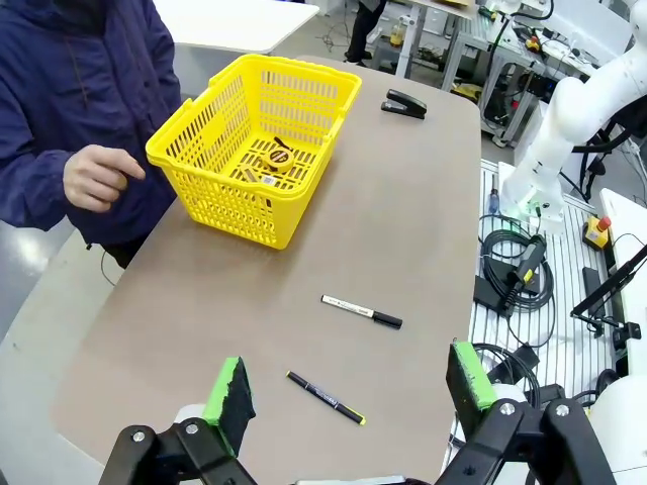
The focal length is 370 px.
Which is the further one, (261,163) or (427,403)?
(261,163)

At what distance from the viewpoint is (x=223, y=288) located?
58.8 centimetres

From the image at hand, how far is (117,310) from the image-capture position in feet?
1.78

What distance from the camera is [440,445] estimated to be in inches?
18.52

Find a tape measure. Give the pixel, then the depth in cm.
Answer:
[274,157], 74.2 cm

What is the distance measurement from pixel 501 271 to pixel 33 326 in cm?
192.1

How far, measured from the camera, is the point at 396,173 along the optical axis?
78.3cm

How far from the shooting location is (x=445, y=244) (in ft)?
2.25

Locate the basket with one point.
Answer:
[227,201]

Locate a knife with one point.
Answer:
[254, 175]

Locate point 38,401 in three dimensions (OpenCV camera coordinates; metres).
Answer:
(-1.231, 0.678, 1.137)

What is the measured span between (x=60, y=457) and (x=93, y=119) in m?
1.34

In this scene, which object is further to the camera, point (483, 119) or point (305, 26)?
point (305, 26)

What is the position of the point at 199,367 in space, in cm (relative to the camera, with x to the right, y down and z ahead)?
(-18.4, 18.3, 50.9)

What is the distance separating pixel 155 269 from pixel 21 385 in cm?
134.6

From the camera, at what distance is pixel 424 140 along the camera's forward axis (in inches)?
34.12

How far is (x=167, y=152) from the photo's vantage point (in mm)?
538

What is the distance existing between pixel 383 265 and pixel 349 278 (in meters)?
0.07

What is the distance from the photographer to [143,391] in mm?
475
